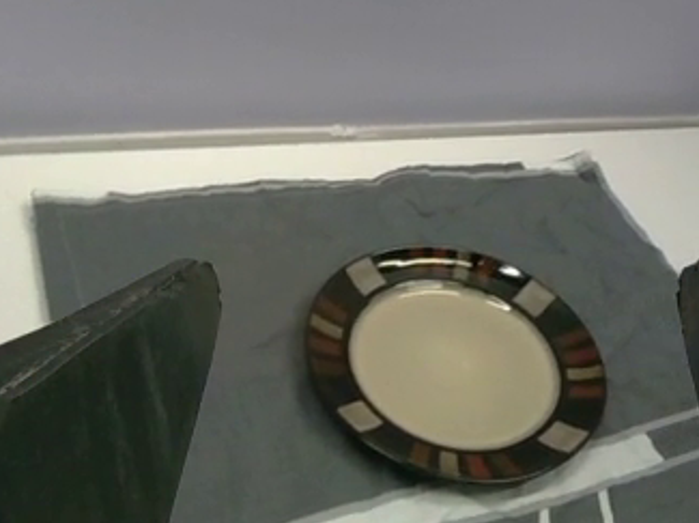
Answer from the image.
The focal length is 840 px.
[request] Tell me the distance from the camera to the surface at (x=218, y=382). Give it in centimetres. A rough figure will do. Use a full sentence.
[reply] The range from the camera to the surface at (x=218, y=382) is 58 centimetres.
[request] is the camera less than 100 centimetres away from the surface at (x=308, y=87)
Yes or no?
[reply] yes
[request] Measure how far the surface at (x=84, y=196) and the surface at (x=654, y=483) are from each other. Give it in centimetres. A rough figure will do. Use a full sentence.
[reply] The Euclidean distance from the surface at (x=84, y=196) to the surface at (x=654, y=483) measures 48 centimetres.
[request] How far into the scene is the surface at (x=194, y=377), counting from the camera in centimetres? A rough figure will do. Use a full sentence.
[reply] In camera coordinates, the surface at (x=194, y=377) has a depth of 15 centimetres.
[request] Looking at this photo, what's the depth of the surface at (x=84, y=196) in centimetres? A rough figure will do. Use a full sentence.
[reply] Along the camera's viewing axis, the surface at (x=84, y=196) is 70 centimetres out.
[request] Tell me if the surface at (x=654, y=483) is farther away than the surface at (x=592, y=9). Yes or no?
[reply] no
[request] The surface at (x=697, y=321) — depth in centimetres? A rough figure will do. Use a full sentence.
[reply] From the look of it, the surface at (x=697, y=321) is 13 centimetres from the camera.
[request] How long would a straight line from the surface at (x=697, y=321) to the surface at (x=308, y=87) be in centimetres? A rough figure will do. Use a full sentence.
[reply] The direct distance between the surface at (x=697, y=321) and the surface at (x=308, y=87) works out to 71 centimetres.
